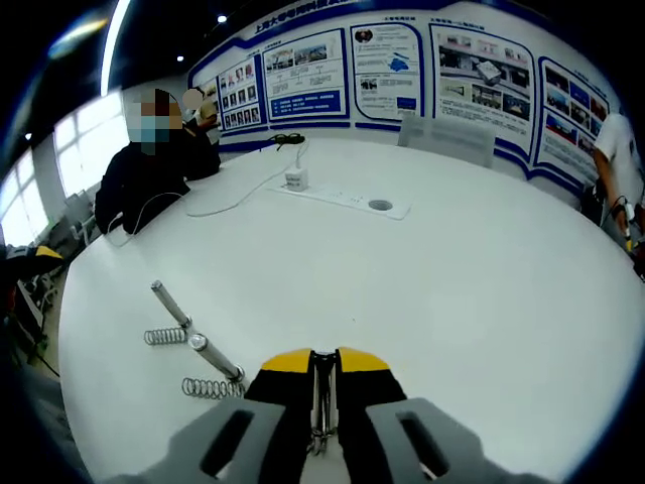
- For this image, is the point at <479, 153> less than 0.33 meters away from the camera?
- no
- What's the distance between the point at <479, 153> and the point at <472, 100>? Tell me briefly.
- Around 1.166 meters, point to point.
- Is the point at <480, 232> more in the foreground than the point at <472, 100>?
- yes
- Work out how far the point at <172, 294> is from the camera's viewpoint. Tell me briefly.
- About 0.203 meters.
- what depth is the point at <159, 229> at
Answer in a sentence.
- It's about 0.345 meters away.
- Distance of the point at <186, 225> from the lens? Tell me briefly.
- Maybe 0.342 meters.
